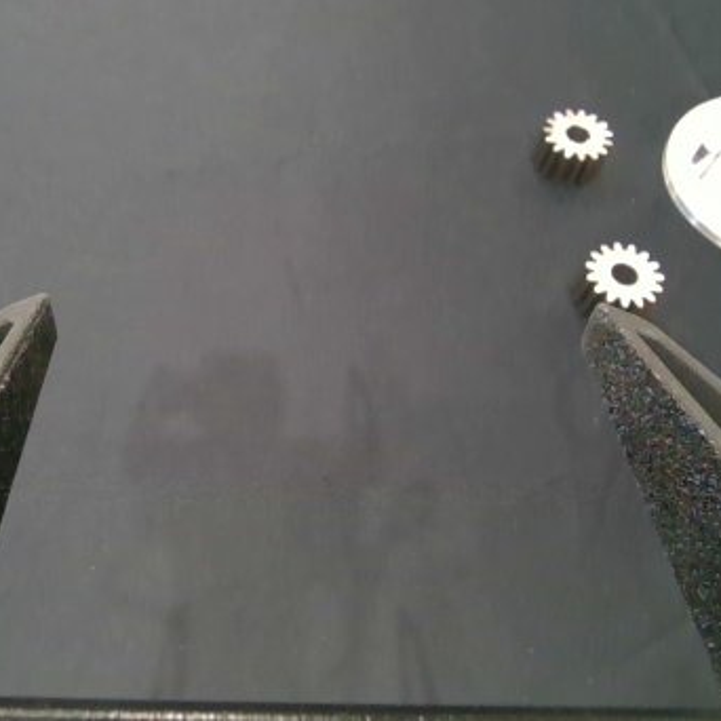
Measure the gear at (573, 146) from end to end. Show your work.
Real span ~ 4.5 cm
Endpoints: (563, 180), (585, 112)
Span in pixels = sqrt((585 - 563)**2 + (180 - 112)**2) = 71 px
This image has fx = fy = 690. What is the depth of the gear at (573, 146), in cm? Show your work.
Depth = focal length * real span / span in pixels = 690 * 4.5 / 71 = 43.7 cm
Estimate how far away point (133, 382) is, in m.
0.381
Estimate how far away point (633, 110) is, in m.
0.464
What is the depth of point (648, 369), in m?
0.104
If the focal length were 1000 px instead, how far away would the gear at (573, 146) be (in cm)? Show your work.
Depth = focal length * real span / span in pixels = 1000 * 4.5 / 71 = 63.4 cm
